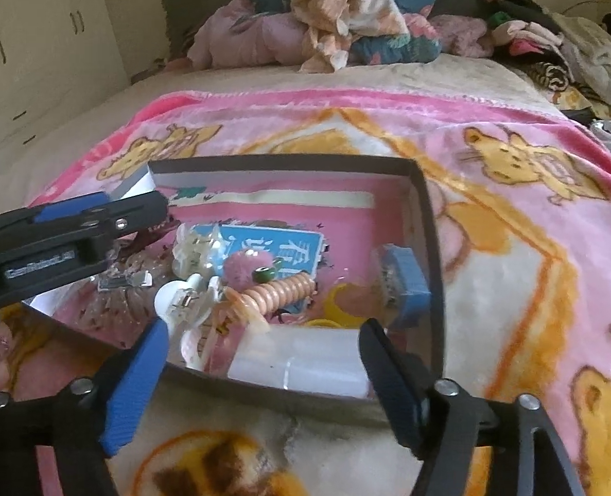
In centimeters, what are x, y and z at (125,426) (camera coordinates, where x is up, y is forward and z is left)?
(-4.6, 6.1, 4.4)

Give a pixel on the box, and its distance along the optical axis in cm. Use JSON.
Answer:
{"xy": [426, 223], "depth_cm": 21.9}

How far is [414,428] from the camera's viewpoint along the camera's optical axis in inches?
2.56

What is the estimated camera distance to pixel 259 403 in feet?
0.480

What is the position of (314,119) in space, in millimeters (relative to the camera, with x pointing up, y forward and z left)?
(200, 467, -17)

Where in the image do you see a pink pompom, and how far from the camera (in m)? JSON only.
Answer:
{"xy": [244, 267], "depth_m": 0.195}

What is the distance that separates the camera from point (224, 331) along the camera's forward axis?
0.531ft

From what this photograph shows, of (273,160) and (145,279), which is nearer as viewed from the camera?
(145,279)

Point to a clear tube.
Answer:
(308, 362)

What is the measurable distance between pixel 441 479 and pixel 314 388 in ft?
0.317

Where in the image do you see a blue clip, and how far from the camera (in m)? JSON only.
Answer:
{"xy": [403, 288], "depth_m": 0.161}

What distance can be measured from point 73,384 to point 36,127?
253.1 centimetres

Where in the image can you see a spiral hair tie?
[282, 293]

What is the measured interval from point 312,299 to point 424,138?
1.015ft

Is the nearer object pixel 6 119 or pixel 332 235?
pixel 332 235

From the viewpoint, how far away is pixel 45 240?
0.087m

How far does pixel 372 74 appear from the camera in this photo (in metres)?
0.792

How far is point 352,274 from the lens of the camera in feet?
0.740

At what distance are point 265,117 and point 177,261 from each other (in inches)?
14.15

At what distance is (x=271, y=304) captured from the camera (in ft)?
0.582

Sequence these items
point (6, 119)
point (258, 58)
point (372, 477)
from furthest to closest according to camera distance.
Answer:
1. point (6, 119)
2. point (258, 58)
3. point (372, 477)

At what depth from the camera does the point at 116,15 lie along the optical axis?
1.801 meters
